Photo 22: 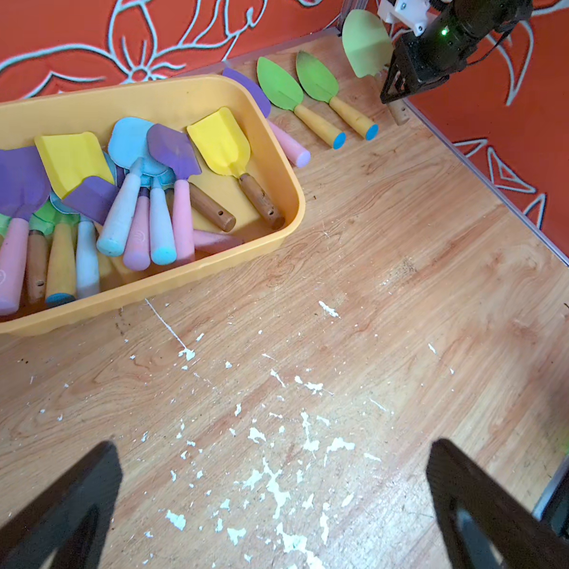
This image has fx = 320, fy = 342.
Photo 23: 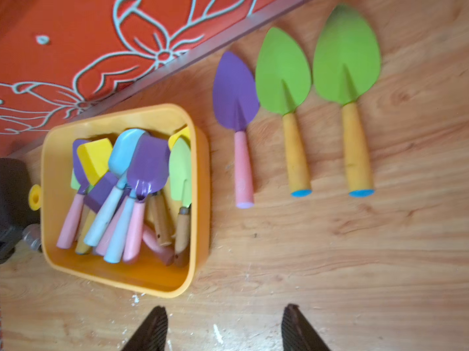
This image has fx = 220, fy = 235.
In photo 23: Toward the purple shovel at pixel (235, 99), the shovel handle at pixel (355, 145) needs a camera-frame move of 12.9 centimeters to the left, 8.1 centimeters up and 8.6 centimeters forward.
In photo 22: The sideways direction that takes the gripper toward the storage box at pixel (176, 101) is left.
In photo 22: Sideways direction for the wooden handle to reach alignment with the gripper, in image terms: right.
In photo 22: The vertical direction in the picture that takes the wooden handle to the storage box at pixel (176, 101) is up.
